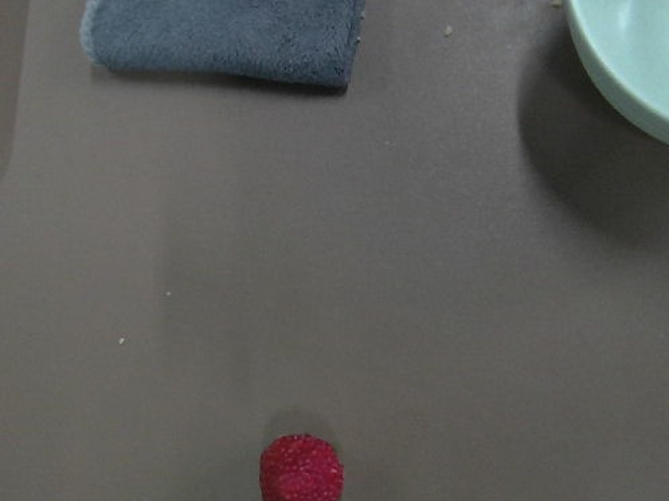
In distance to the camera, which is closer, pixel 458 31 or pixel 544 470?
pixel 544 470

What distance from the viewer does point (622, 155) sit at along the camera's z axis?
0.248m

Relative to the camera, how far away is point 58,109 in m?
0.296

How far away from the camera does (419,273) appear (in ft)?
0.836

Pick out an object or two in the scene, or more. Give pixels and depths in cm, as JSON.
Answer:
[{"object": "strawberry", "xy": [301, 477], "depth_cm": 21.9}]

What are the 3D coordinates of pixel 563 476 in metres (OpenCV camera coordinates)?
(0.087, 0.086, 0.233)

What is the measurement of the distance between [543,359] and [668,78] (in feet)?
0.395

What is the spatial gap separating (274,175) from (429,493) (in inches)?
5.74

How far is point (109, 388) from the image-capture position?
0.270 m

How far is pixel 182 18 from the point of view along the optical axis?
0.276 meters

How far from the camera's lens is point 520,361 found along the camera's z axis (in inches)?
9.55

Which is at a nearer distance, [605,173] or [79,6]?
[605,173]

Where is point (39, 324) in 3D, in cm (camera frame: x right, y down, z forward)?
(-13.2, 3.3, 28.0)

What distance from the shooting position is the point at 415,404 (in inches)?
9.72

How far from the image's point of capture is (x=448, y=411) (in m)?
0.244

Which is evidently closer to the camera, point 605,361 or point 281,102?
point 605,361

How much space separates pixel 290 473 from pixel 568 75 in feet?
0.631

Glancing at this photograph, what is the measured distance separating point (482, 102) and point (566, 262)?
2.95 inches
